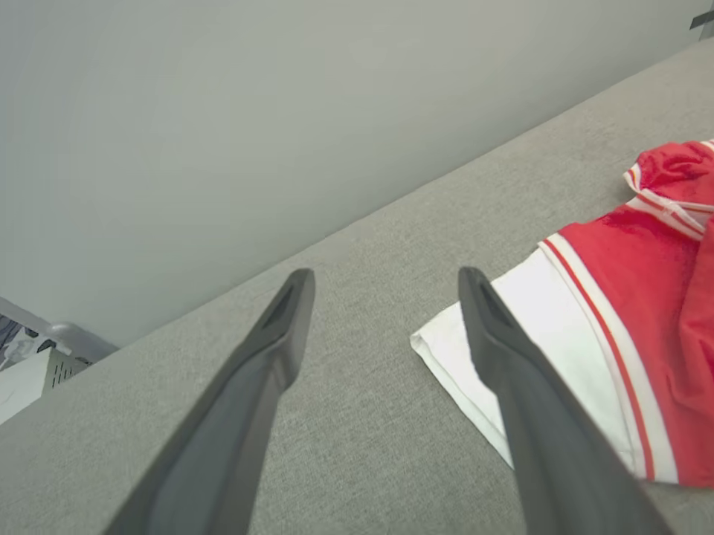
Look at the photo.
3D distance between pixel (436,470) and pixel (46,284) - 0.57m
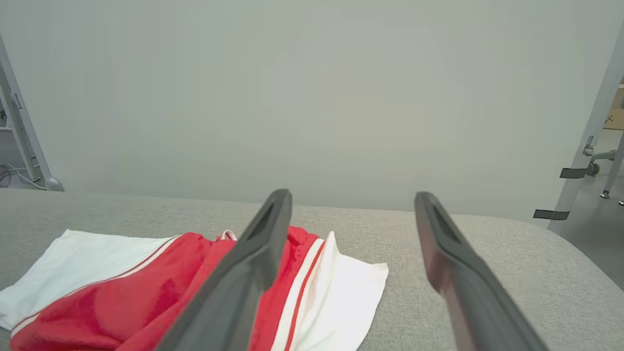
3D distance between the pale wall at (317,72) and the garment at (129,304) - 0.45m
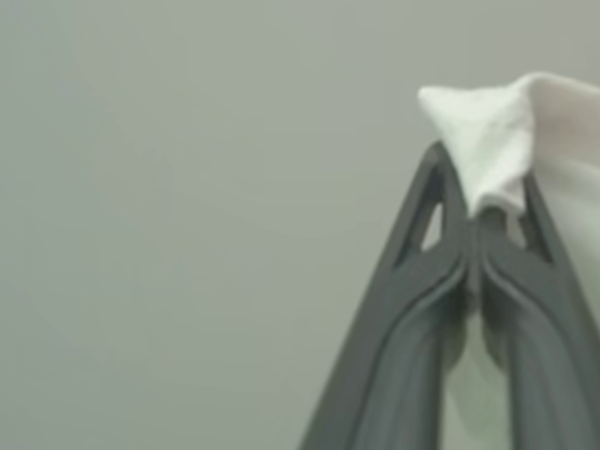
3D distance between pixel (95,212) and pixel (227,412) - 0.18m
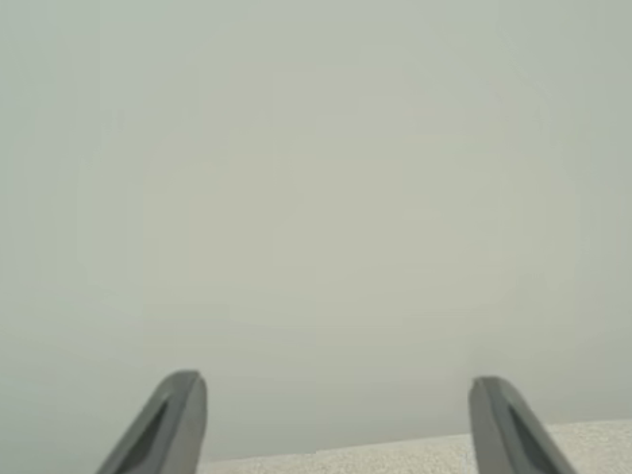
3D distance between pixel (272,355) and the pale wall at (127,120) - 0.25m
